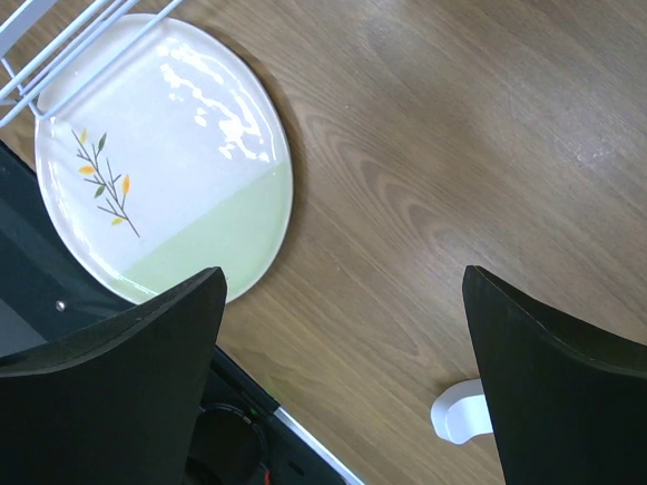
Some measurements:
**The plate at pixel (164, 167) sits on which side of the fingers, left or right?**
left

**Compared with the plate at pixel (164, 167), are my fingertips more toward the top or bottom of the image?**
bottom

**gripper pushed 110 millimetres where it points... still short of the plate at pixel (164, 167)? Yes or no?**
yes

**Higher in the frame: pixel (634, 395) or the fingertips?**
the fingertips

